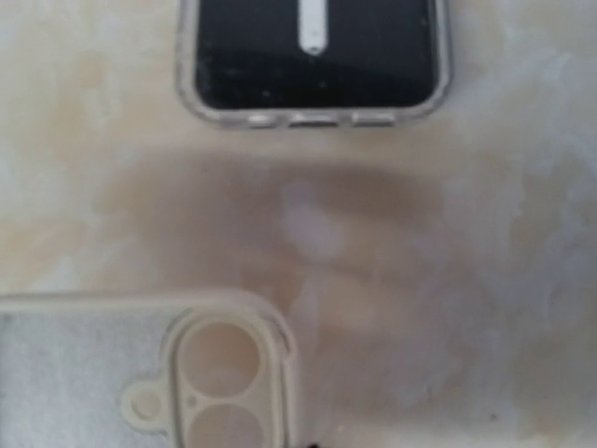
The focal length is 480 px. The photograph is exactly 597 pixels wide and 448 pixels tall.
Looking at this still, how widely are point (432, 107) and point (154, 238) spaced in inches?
3.62

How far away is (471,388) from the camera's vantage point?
136 mm

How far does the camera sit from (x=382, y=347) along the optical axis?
0.456ft

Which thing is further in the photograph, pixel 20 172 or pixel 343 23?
pixel 20 172

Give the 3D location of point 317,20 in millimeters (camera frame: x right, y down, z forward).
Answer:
(7, -59, 132)

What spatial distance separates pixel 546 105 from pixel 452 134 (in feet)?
0.111

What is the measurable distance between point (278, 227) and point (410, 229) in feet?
0.131

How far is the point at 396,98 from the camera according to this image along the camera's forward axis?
0.128m

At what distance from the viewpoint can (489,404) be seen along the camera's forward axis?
136 mm

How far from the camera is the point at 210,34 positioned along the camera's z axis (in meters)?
0.133

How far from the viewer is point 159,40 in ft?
0.494

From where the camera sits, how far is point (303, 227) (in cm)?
14.3

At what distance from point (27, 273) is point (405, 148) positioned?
0.131 metres

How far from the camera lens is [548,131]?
140mm

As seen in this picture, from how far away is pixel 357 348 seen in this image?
5.50 inches

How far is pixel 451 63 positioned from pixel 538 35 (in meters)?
0.033

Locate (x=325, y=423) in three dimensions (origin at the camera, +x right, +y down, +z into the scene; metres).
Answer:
(0.010, 0.061, 0.139)

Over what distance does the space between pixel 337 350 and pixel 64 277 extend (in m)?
0.091

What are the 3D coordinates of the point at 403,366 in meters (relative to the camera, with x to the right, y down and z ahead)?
(0.033, 0.043, 0.138)
